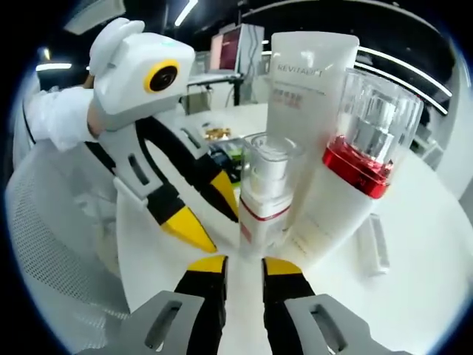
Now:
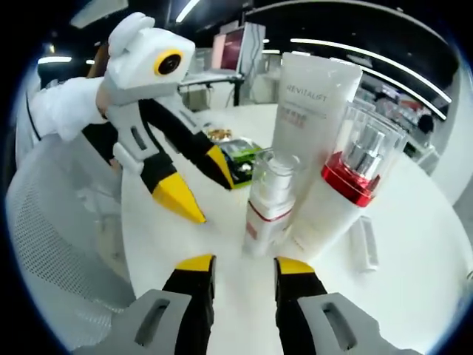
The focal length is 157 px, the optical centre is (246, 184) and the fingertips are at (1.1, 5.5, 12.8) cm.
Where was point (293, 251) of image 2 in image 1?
[294, 254]
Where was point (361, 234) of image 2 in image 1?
[370, 234]
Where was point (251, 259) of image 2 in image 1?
[249, 264]
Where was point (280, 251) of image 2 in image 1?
[280, 254]
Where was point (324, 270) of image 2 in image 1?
[329, 274]
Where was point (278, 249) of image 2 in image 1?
[278, 253]
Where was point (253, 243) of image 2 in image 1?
[248, 247]
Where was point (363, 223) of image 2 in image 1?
[372, 222]
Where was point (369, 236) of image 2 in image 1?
[378, 235]
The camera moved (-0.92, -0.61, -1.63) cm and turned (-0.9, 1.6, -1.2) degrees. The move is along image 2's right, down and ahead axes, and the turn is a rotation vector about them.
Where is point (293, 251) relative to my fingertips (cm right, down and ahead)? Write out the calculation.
Same point in image 1: (294, 254)
Lens distortion: small
Without the rotation = (294, 254) rotated by (0.9, -1.6, 1.2) degrees = (288, 251)
Disparity in x = 288 - 293 = -5 px, too small to triangulate
Depth ~ 13.5 cm
Right of the camera ~ 4.5 cm
Down from the camera ~ 6.3 cm
From the fingertips = (right, down, depth) - fingertips = (4.5, 6.3, 13.5) - (1.1, 5.5, 12.8) = (3.4, 0.8, 0.7) cm
Is that point where the fingertips would close? maybe
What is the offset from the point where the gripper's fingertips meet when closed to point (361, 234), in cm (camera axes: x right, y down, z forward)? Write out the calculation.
Same point in image 1: (370, 234)
Lens distortion: too large to triangulate
Depth ~ 16.5 cm
Right of the camera ~ 15.9 cm
Down from the camera ~ 6.9 cm
From the fingertips = (right, down, depth) - fingertips = (15.9, 6.9, 16.5) - (1.1, 5.5, 12.8) = (14.8, 1.4, 3.7) cm
Is that point where the fingertips would close? no
